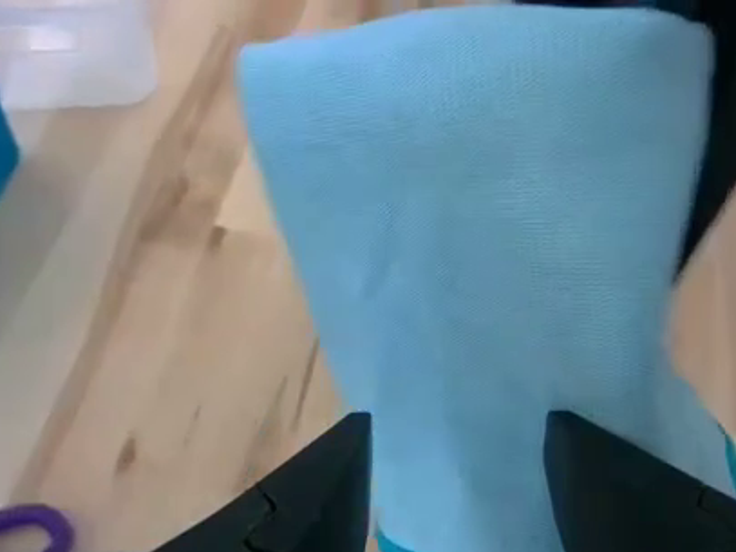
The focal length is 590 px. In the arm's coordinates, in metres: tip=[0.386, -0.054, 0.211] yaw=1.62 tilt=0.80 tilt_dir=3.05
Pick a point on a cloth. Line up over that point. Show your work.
Cloth: pixel (476, 134)
Where the gripper would land: (457, 444)
Error right in the image ≈ -0.004 m
Error up in the image ≈ 0.038 m
Image right, in the arm's axes = (cos(yaw), sin(yaw)) = (cos(1.62), sin(1.62)) = (-0.049, 0.999)
Image up, in the arm's axes = (-sin(yaw), cos(yaw)) = (-0.999, -0.049)
Move = error right × image right + error up × image up = -0.004 × (-0.049, 0.999) + 0.038 × (-0.999, -0.049) = (-0.038, -0.006) m
New position = tip + move = (0.386, -0.054) + (-0.038, -0.006) = (0.348, -0.060) m
Distance to move = √((-0.038)² + (-0.006)²) = 0.038 m
Already lined up (within 0.02 m)? 0.038 ≥ 0.02, so no
